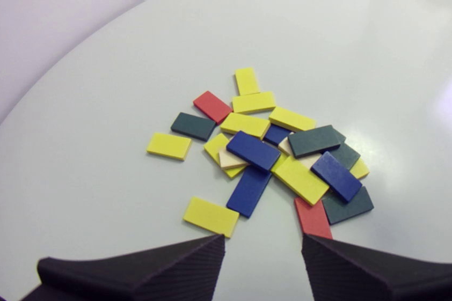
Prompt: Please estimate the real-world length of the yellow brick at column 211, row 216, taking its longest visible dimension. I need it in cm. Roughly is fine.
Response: 4

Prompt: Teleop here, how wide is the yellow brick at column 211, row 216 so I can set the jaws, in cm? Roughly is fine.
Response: 2

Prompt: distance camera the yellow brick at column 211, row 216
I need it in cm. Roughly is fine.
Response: 19

